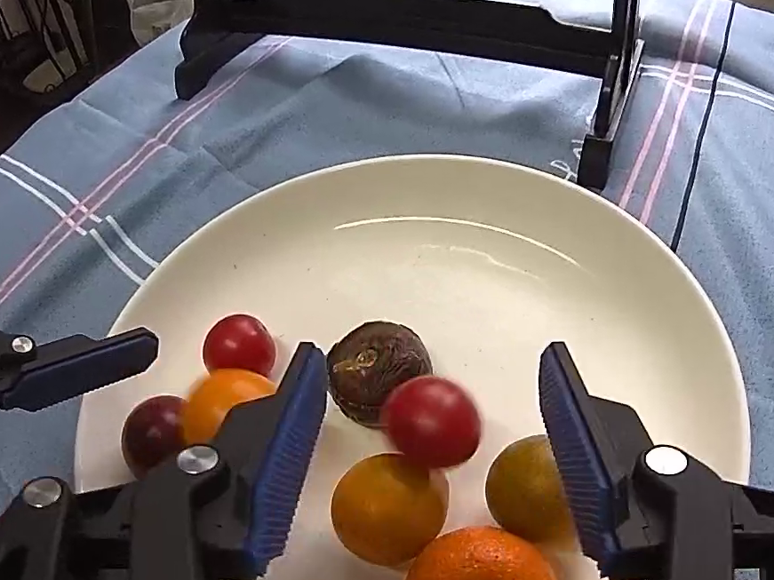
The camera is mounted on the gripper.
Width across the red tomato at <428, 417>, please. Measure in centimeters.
2.8
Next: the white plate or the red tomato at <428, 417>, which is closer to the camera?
red tomato
